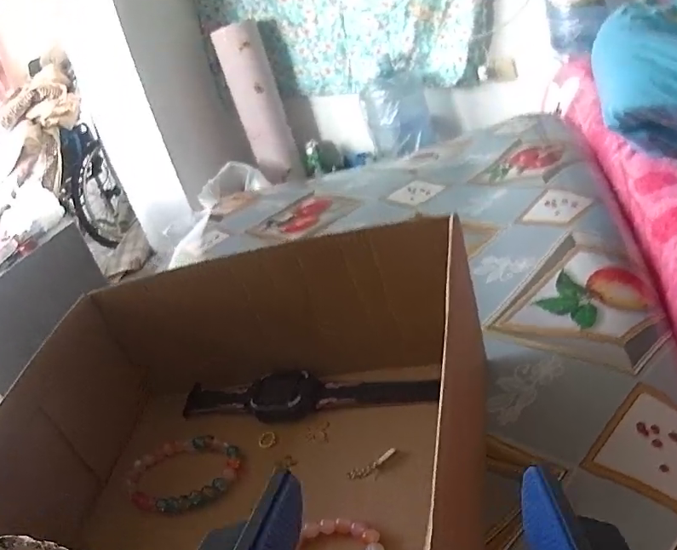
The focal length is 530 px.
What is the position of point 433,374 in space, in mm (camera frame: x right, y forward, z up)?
(66, 356, -69)

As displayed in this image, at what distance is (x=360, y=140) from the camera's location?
2305mm

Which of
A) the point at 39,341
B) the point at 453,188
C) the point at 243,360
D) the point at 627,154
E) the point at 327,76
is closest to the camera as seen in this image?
the point at 243,360

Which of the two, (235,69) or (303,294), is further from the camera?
(235,69)

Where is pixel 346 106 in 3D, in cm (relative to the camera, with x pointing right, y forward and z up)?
(1.8, 223.1, 74.2)

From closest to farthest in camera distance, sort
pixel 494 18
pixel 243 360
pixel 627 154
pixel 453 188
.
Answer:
pixel 243 360
pixel 627 154
pixel 453 188
pixel 494 18

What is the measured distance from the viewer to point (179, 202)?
2008mm

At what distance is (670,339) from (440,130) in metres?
2.021

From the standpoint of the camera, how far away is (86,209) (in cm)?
214.4

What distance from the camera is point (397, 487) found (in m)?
0.291

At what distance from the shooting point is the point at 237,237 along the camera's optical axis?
2.352ft

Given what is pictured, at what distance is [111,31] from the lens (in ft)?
5.542

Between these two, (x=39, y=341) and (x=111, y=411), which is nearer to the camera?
(x=111, y=411)

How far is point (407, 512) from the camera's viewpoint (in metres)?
0.273

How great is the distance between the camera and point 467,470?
0.215 m

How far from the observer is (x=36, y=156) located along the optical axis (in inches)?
74.43

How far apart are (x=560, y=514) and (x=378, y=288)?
0.259m

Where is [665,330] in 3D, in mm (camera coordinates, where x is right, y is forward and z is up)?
(222, 307, -32)

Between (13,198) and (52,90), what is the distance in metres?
0.504

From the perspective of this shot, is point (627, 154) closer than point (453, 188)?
Yes

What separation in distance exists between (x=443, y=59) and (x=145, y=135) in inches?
47.71

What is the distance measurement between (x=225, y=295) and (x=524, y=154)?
436 millimetres

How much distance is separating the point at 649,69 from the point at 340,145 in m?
1.995
